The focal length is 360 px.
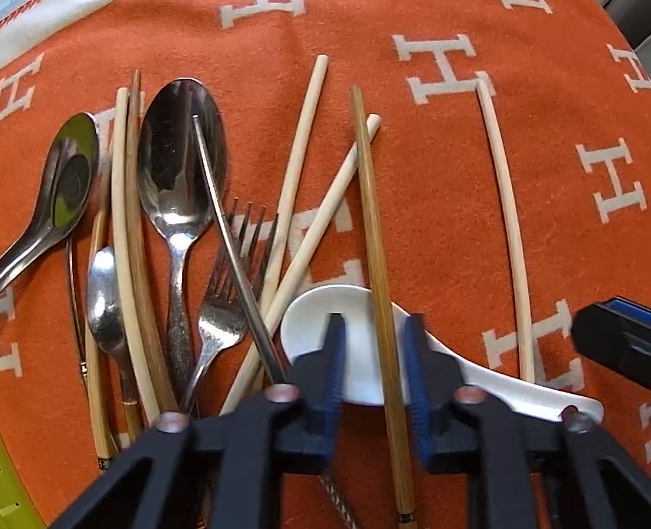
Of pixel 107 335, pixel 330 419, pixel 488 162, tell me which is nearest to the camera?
pixel 330 419

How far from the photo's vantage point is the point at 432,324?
13.6 cm

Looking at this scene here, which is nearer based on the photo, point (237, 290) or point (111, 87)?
point (237, 290)

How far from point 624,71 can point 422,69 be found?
17.0 centimetres

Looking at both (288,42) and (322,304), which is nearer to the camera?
(322,304)

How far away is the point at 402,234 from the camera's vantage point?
0.141 m

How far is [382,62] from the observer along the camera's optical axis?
153mm

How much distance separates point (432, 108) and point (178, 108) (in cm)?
11.1

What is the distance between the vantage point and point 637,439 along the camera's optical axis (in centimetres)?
12.6

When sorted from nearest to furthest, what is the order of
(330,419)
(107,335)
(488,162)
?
(330,419)
(107,335)
(488,162)

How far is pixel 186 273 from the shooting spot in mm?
136

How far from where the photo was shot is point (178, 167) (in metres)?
0.127

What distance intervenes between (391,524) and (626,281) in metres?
0.165

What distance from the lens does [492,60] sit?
0.156 meters

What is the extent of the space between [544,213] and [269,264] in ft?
0.407

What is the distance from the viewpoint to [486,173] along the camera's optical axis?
0.478 ft

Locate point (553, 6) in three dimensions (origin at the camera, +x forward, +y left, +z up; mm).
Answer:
(169, -157, 183)

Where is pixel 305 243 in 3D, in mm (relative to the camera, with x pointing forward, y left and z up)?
(135, 7, 8)

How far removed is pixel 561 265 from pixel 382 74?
124 millimetres

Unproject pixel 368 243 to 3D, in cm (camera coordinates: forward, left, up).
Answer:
(13.2, -1.6, 0.8)

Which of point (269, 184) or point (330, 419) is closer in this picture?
point (330, 419)

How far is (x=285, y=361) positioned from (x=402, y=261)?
0.194 feet

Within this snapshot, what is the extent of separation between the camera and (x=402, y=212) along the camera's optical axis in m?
0.142
